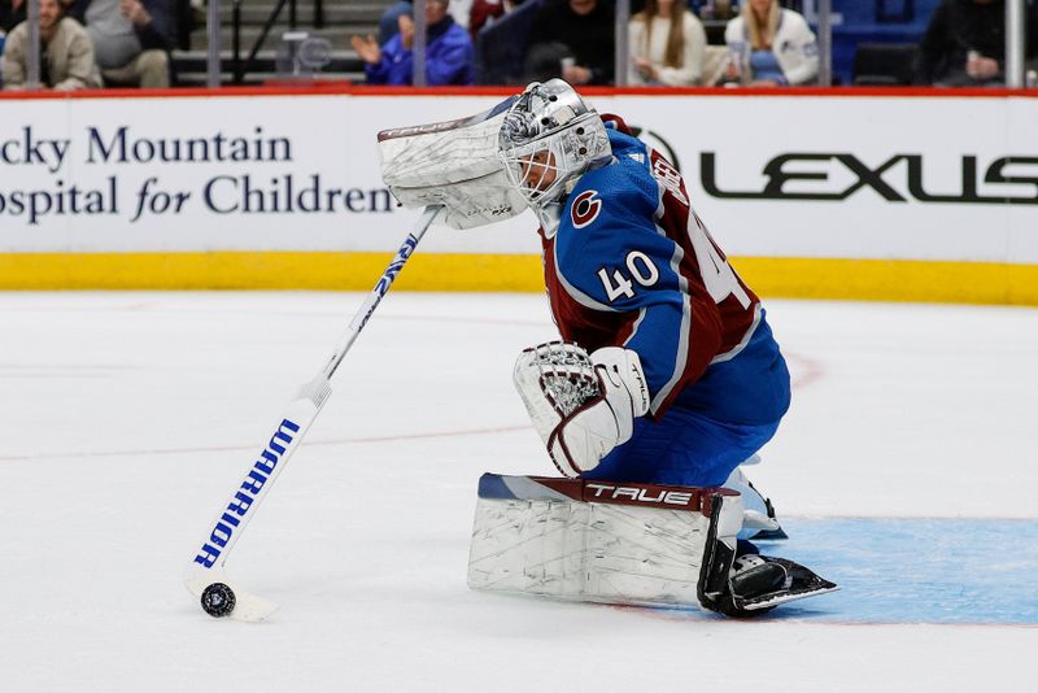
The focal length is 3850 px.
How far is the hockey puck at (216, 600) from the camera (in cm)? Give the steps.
Opposite edges: (199, 600), (237, 600)
Actual span ~ 5.6 cm
Span in the image = 237 - 199 = 38 px
Depth = focal length * actual span / span in the image = 3850 * 5.6 / 38 = 567.4 cm
